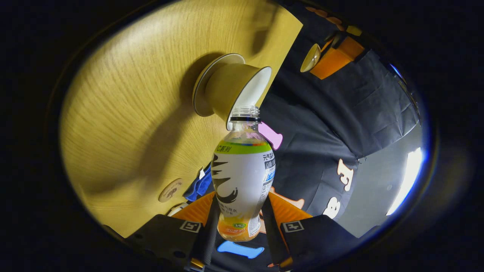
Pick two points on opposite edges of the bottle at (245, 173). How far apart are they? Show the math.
Real size ≈ 4.8 cm
Edges: (211, 173), (274, 173)
Size in pixels = 274 − 211 = 63 px
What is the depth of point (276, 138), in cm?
76.5
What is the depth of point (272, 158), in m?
0.09
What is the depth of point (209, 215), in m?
0.08
